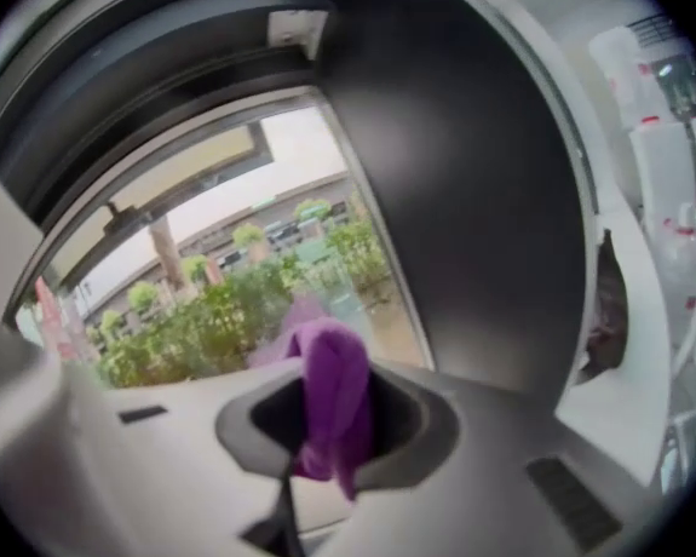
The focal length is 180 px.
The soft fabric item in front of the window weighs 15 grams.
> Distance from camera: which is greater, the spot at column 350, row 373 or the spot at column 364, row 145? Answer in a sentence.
The spot at column 364, row 145 is further away.
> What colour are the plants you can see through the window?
The plants outside the window are green.
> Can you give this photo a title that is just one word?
Windowside
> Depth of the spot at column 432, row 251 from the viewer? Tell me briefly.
110 millimeters or so.
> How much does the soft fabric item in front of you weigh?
15 grams
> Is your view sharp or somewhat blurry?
The view is somewhat blurry, with soft detail throughout.
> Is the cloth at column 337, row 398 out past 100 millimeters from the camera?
No.
